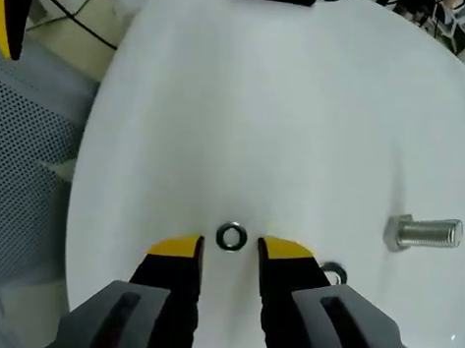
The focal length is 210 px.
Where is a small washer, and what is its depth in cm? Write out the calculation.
Position in the image: (232, 236)
Endpoints: (216, 236), (247, 236)
Size in pixels = 247 - 216 = 31 px
Real size ≈ 1.9 cm
Depth = focal length · real size / size in pixels = 210 · 1.9 / 31 = 12.9 cm
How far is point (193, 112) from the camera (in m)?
0.144
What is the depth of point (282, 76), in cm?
15.2
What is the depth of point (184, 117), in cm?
14.3
